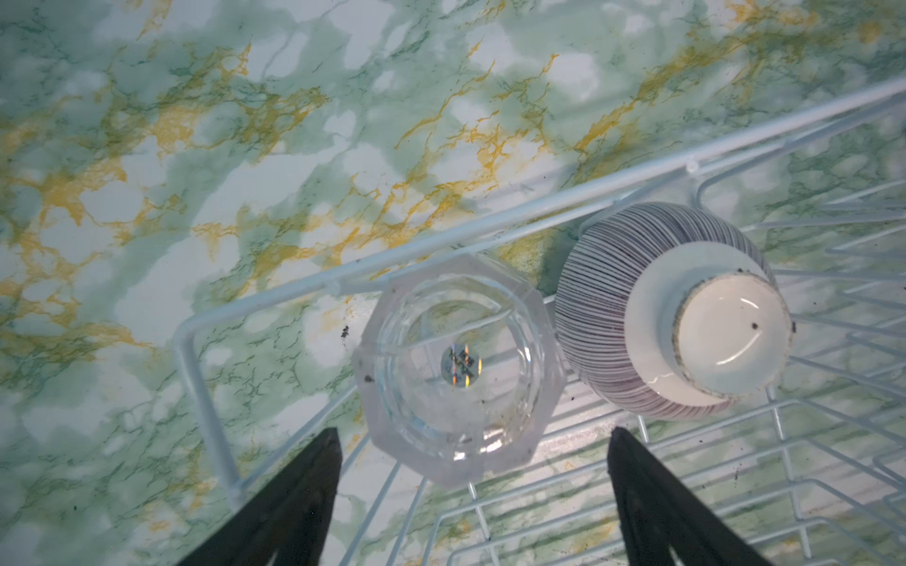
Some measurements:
Along the hand's own axes, what displacement gets it to the upturned bowl at [671, 314]? In cm, please.

8.3 cm right, 1.1 cm up, 4.6 cm forward

